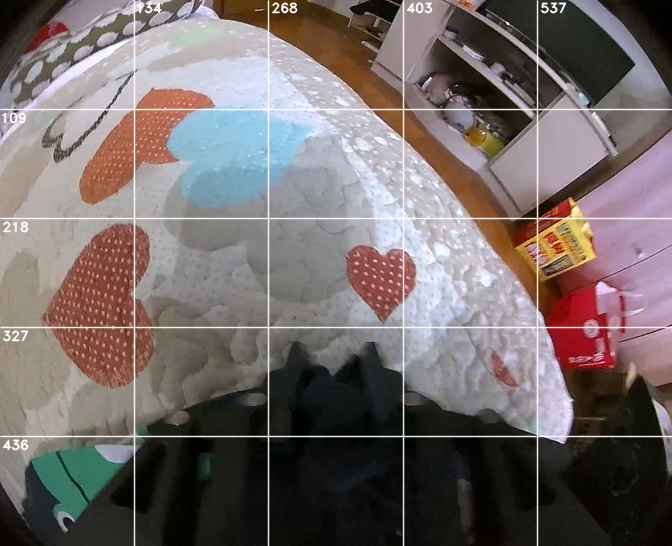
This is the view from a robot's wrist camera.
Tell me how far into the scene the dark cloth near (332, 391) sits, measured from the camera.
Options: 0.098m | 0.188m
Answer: 0.098m
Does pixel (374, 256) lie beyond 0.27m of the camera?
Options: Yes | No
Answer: No
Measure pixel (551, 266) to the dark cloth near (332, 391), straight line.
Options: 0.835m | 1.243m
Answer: 1.243m
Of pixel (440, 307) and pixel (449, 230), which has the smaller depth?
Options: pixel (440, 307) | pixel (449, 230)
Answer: pixel (440, 307)
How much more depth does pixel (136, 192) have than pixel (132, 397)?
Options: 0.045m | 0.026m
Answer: 0.026m
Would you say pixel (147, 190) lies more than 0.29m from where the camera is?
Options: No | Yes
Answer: No
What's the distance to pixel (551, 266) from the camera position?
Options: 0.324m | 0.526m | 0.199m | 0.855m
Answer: 0.855m
